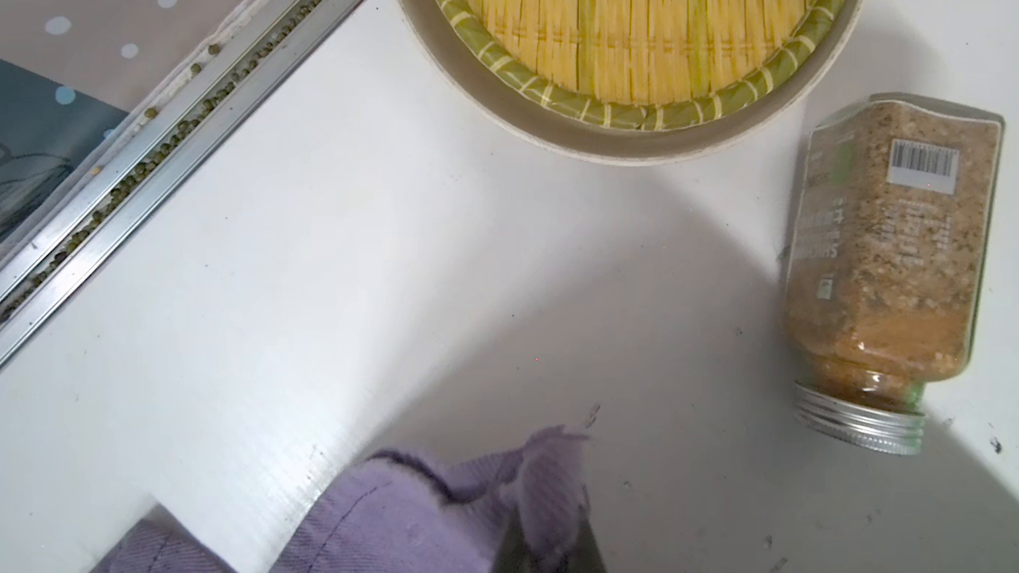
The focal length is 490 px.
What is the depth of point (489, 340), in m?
0.207
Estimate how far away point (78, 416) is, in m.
0.199
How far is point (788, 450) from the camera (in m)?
0.210
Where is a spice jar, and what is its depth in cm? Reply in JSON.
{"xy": [903, 155], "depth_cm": 16.5}
